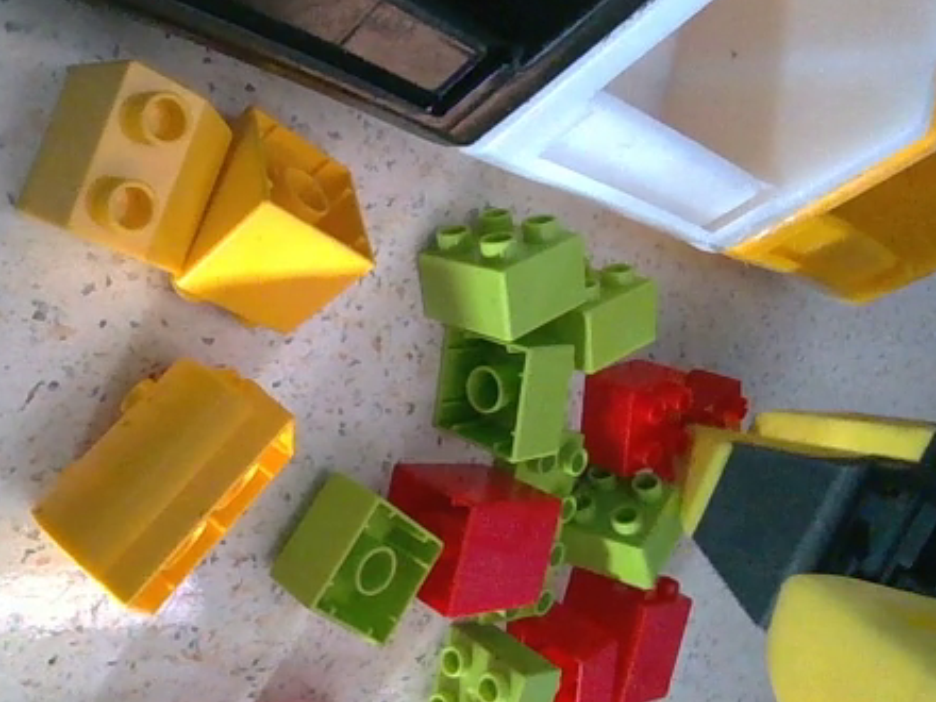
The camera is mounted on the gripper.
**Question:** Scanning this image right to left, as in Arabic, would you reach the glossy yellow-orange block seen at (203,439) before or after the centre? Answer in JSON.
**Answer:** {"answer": "after"}

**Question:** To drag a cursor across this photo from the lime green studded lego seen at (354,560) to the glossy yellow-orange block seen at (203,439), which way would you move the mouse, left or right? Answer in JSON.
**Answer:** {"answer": "left"}

